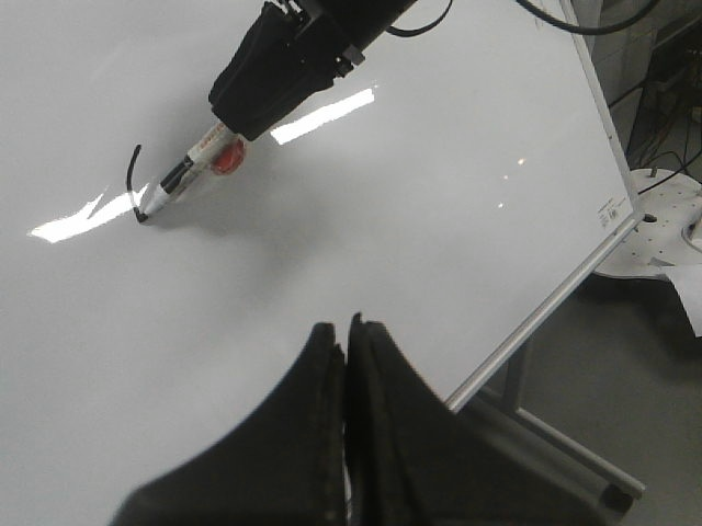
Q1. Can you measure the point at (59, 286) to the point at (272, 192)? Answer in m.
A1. Straight line: 0.167 meters.

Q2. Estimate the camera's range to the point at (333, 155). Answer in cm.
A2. Maybe 47.3 centimeters.

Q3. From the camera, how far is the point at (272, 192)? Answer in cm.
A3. That's 43.8 centimeters.

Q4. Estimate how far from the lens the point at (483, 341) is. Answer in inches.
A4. It's 21.7 inches away.

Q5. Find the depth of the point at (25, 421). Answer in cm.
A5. It's about 32.7 centimeters away.

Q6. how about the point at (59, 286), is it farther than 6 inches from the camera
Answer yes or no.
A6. yes

